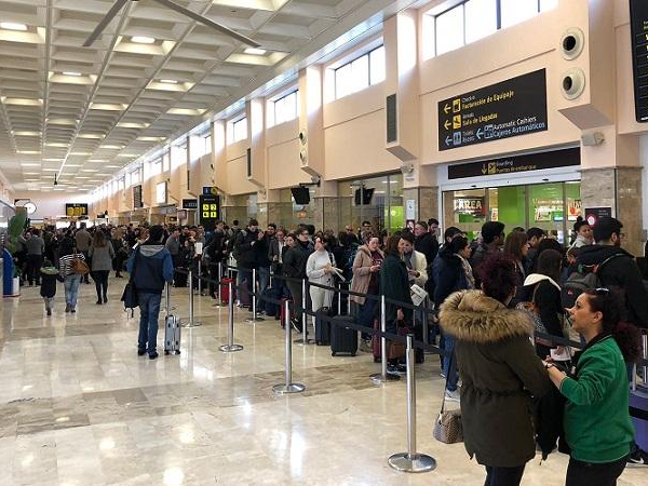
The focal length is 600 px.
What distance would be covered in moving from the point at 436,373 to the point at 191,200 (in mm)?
21252

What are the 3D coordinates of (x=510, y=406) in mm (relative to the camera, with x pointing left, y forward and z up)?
(-850, 2747, -747)

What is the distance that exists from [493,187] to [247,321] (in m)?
5.62

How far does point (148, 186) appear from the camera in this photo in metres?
39.2

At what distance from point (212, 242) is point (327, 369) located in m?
9.07

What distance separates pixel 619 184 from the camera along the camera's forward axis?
29.8 feet

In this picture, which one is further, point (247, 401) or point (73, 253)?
point (73, 253)

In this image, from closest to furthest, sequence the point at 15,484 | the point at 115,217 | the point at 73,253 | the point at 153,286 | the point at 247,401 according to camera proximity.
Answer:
the point at 15,484, the point at 247,401, the point at 153,286, the point at 73,253, the point at 115,217

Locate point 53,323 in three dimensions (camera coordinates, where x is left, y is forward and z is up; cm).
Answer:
(516, 1136, -153)

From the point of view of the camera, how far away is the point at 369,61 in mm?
15625

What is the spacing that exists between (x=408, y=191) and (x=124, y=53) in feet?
27.1

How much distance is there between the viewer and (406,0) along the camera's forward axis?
12.4 meters

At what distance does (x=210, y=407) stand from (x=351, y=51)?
1222cm

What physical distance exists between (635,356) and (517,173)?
9.26 meters

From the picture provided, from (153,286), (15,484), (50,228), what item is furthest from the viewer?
(50,228)

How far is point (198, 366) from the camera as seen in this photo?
772 cm

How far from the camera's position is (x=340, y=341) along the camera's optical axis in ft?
27.1

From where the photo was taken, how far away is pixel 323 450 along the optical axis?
4785 mm

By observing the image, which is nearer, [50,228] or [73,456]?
[73,456]

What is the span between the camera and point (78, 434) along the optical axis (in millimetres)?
5198

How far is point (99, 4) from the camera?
12.2 metres

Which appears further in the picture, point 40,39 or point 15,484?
point 40,39

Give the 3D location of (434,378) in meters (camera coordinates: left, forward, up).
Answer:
(-1.30, 7.04, -1.59)
